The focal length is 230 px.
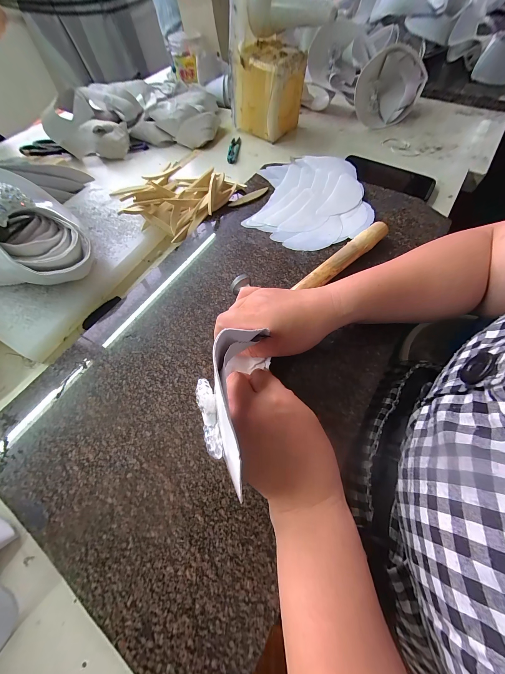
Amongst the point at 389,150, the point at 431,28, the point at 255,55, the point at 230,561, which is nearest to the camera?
the point at 230,561

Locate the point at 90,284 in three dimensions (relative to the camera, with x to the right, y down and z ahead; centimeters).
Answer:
(-23.8, -7.7, 33.9)

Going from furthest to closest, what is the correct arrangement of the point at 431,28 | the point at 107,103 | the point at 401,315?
the point at 431,28 → the point at 107,103 → the point at 401,315

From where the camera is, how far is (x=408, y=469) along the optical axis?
168mm

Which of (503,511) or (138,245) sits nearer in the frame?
(503,511)

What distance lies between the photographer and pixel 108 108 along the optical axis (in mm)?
586

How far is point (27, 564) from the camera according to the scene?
21.6 cm

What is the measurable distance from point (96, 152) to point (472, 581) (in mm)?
817

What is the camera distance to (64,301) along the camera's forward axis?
322 millimetres

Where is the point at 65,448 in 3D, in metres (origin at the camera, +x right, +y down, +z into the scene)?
(-0.197, 0.118, 0.244)

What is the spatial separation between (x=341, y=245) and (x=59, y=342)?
0.428m

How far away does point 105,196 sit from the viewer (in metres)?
0.417

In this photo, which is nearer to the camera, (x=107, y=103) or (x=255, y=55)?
(x=255, y=55)

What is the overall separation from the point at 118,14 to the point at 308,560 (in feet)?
8.210

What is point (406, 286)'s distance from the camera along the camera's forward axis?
23.5 cm

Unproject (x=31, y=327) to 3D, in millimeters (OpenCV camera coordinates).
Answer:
(-289, -12, 301)

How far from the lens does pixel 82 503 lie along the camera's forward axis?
0.725 ft

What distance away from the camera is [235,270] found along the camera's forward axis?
33.9cm

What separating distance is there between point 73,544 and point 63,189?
1.804 feet

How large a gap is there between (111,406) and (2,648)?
0.654 feet

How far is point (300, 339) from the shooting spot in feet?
0.734

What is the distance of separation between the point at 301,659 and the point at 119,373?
0.896ft
